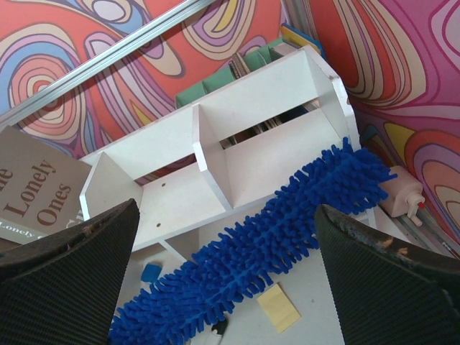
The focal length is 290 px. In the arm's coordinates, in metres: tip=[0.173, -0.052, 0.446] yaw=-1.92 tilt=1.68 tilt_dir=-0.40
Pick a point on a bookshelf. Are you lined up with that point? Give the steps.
Bookshelf: pixel (231, 182)
Where the gripper would land if lowered straight down: (317, 329)
Gap right in the picture: about -0.088 m
Gap up in the picture: about 0.231 m
Picture right, in the arm's axes = (cos(yaw), sin(yaw)) = (cos(-1.92), sin(-1.92)) = (-0.342, -0.940)
Picture up, in the arm's axes = (-sin(yaw), cos(yaw)) = (0.940, -0.342)
Move = gap right * picture right + gap up * picture up = -0.088 * (-0.342, -0.940) + 0.231 * (0.940, -0.342) = (0.247, 0.004) m
Goal = tip + move = (0.173, -0.052) + (0.247, 0.004) = (0.420, -0.048) m
Distance to move = sqrt(0.247^2 + 0.004^2) = 0.247 m
Lined up (within 0.02 m)? 0.247 >= 0.02, so no
